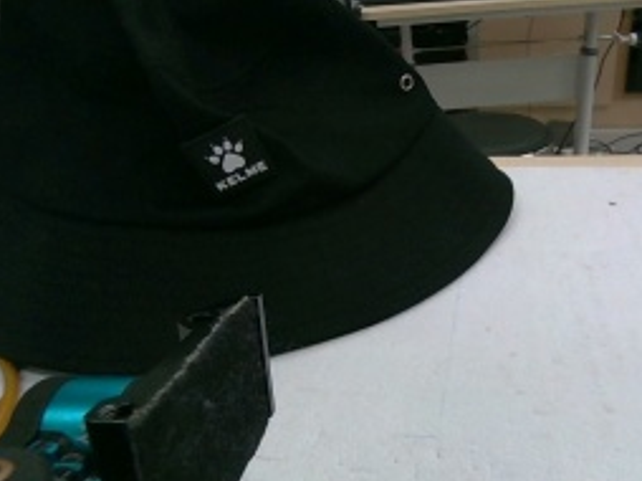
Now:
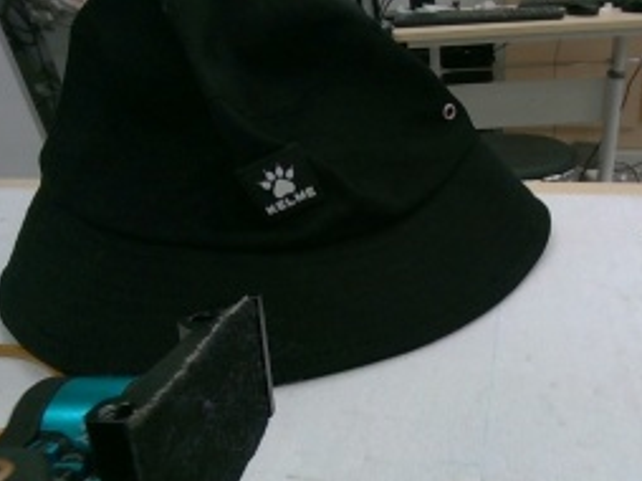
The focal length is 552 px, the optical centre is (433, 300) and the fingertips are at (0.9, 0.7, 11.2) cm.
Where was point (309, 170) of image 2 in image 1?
[259, 144]
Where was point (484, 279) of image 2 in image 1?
[444, 253]
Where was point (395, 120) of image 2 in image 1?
[350, 91]
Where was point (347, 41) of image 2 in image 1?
[295, 8]
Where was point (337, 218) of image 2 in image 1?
[291, 193]
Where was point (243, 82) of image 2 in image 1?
[186, 52]
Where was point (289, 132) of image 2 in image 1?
[236, 104]
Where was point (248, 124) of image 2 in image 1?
[191, 96]
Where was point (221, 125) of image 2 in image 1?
[162, 96]
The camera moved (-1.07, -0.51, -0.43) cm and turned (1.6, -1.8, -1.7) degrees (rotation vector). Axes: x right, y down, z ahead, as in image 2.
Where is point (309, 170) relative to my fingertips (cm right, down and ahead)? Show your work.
In image 1: (259, 144)
Lens distortion: small
With the camera's turn undone = (259, 144) rotated by (-1.6, 1.8, 1.7) degrees = (283, 157)
Shift in x = 283 - 309 = -26 px
Pixels from centre = 283 - 433 = -150 px
Depth = (focal length × move right - pixels from centre × move ahead) / shift = (552 × (-1.07) - (-150) × (-0.43)) / (-26) = (-590.64 - 64.5) / (-26) = -655.14 / (-26) = 25.2 cm
Right of the camera = (x - centre x) × depth / focal length = (309 - 433) × 25.2 / 552 = -5.7 cm
Down from the camera = (y - centre y) × depth / focal length = (170 - 300) × 25.2 / 552 = -5.9 cm
From the fingertips = (right, down, depth) - fingertips = (-5.7, -5.9, 25.2) - (0.9, 0.7, 11.2) = (-6.6, -6.6, 14.0) cm
Between the fingers? no
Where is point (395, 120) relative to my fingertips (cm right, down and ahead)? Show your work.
In image 1: (350, 91)
Lens distortion: small
With the camera's turn undone = (350, 91) rotated by (-1.6, 1.8, 1.7) degrees = (374, 107)
Shift in x = 374 - 395 = -21 px
Pixels from centre = 374 - 433 = -59 px
Depth = (focal length × move right - pixels from centre × move ahead) / shift = (552 × (-1.07) - (-59) × (-0.43)) / (-21) = (-590.64 - 25.37) / (-21) = -616.01 / (-21) = 29.3 cm
Right of the camera = (x - centre x) × depth / focal length = (395 - 433) × 29.3 / 552 = -2.0 cm
Down from the camera = (y - centre y) × depth / focal length = (120 - 300) × 29.3 / 552 = -9.6 cm
From the fingertips = (right, down, depth) - fingertips = (-2.0, -9.6, 29.3) - (0.9, 0.7, 11.2) = (-2.9, -10.3, 18.1) cm
Between the fingers? no
